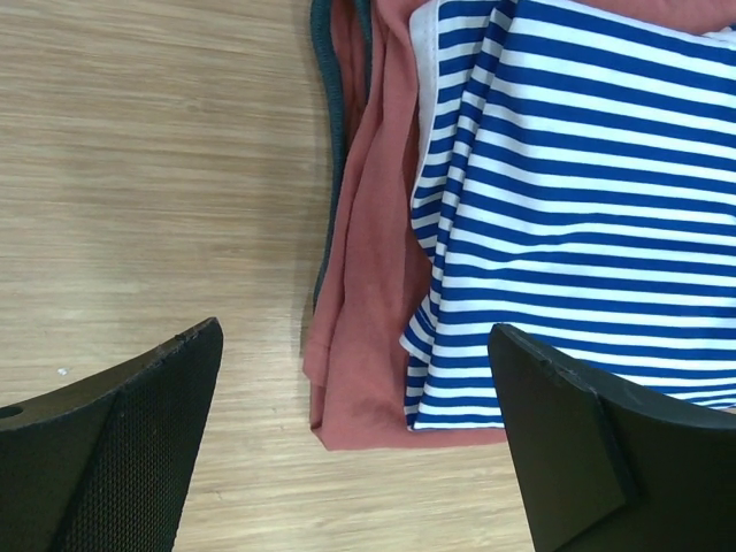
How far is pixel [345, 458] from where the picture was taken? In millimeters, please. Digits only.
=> 244
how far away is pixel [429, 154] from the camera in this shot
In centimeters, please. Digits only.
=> 17.6
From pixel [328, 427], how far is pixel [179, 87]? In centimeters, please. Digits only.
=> 16.5
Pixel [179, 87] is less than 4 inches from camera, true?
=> No.
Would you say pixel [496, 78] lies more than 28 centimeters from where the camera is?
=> No.
